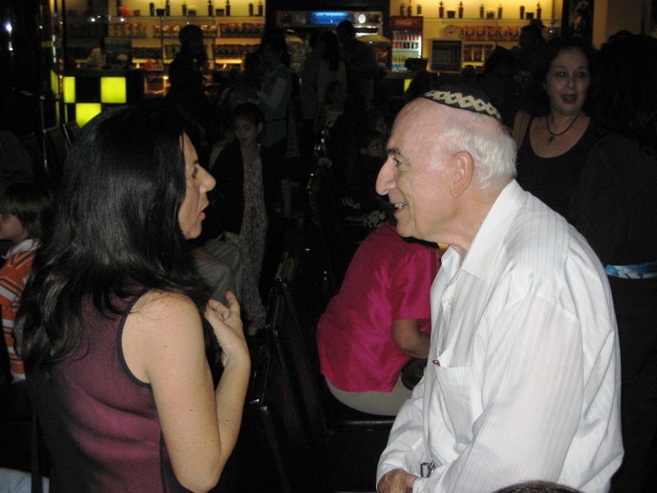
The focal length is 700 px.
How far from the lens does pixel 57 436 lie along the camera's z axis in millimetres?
1396

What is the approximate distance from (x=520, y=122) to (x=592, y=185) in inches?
33.8

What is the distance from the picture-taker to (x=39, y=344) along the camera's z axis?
4.49 ft

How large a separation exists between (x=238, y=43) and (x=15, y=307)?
33.2 ft

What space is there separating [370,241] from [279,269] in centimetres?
36

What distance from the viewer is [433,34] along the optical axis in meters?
12.3

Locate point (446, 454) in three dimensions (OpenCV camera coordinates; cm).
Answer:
(25, 44, 148)

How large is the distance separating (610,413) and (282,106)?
643 cm

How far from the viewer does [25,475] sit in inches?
70.6

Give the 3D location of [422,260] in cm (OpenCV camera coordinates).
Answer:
(32, 5, 238)

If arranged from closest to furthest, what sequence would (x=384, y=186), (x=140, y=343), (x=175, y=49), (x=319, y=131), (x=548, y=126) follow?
(x=140, y=343) < (x=384, y=186) < (x=548, y=126) < (x=319, y=131) < (x=175, y=49)

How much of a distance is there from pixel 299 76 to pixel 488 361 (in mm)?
9478

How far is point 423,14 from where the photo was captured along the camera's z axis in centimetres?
1226

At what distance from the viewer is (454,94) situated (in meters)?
1.41

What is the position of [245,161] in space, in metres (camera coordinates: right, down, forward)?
(-0.55, -0.57, 4.68)

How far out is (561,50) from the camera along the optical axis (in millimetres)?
3049

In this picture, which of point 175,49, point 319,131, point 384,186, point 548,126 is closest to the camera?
point 384,186

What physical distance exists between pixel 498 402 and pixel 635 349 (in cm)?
152

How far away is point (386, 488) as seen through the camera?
1588 millimetres

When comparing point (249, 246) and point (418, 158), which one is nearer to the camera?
point (418, 158)

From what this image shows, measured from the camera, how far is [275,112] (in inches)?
293

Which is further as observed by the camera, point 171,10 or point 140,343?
point 171,10

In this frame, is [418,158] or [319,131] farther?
[319,131]
